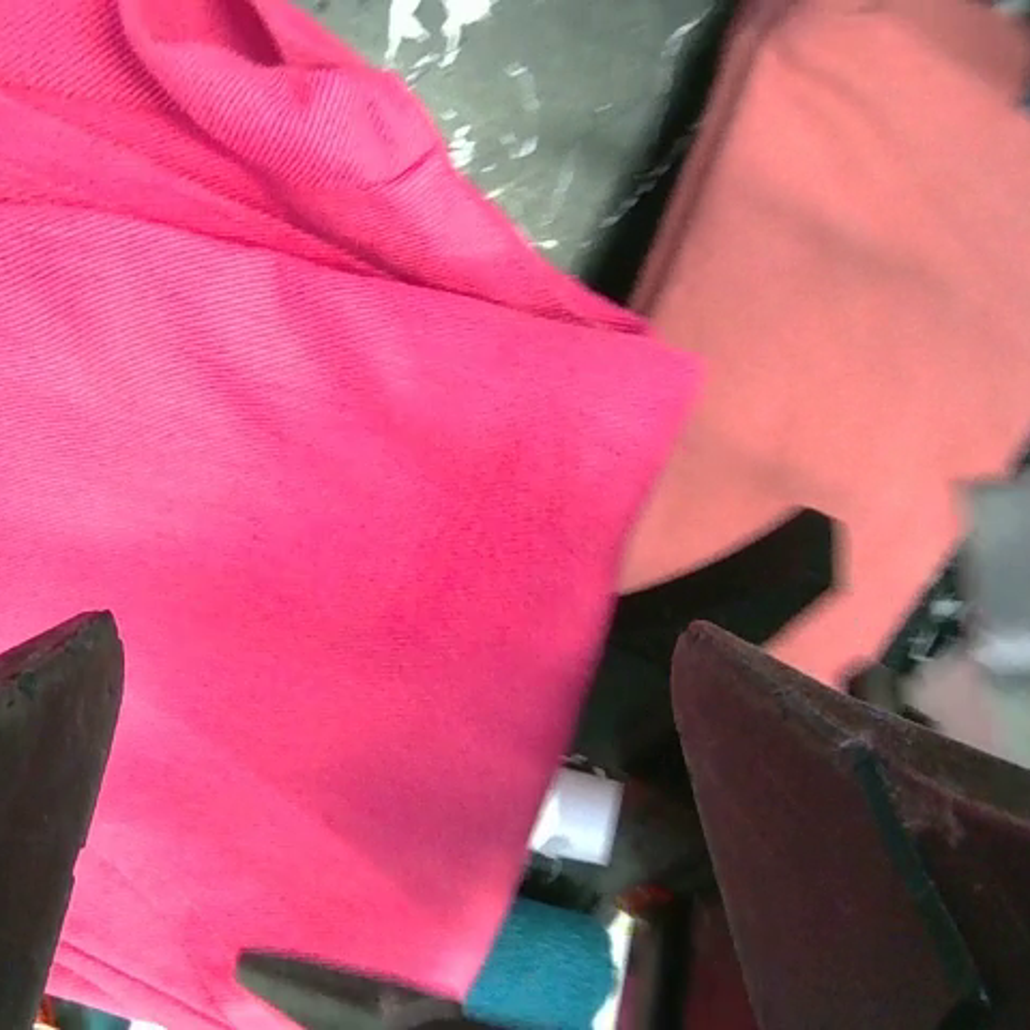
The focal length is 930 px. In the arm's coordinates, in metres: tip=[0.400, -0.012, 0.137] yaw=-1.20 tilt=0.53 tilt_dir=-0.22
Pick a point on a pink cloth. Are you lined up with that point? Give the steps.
Pink cloth: pixel (902, 252)
Where the gripper would land: (281, 444)
Error right in the picture: about 0.186 m
Error up in the picture: about 0.037 m
Picture right, in the arm's axes = (cos(yaw), sin(yaw)) = (cos(-1.20), sin(-1.20)) = (0.362, -0.932)
Picture up, in the arm's axes = (-sin(yaw), cos(yaw)) = (0.932, 0.362)
Move = error right * picture right + error up * picture up = 0.186 * (0.362, -0.932) + 0.037 * (0.932, 0.362) = (0.102, -0.160) m
Target = tip + move = (0.400, -0.012) + (0.102, -0.160) = (0.502, -0.172) m
Distance to move = sqrt(0.102^2 + (-0.160)^2) = 0.190 m
Lined up (within 0.02 m)? 0.190 >= 0.02, so no
